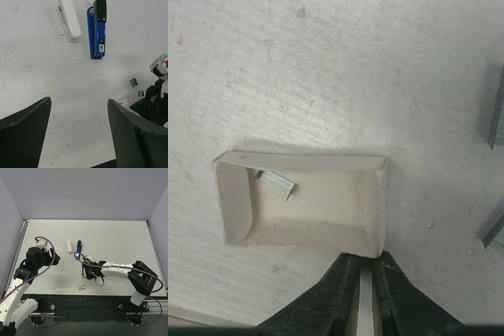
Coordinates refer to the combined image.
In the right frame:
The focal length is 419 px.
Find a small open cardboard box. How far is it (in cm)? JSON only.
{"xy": [314, 224], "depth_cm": 14.6}
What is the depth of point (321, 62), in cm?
12.5
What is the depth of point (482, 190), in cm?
13.5
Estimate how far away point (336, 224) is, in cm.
14.6
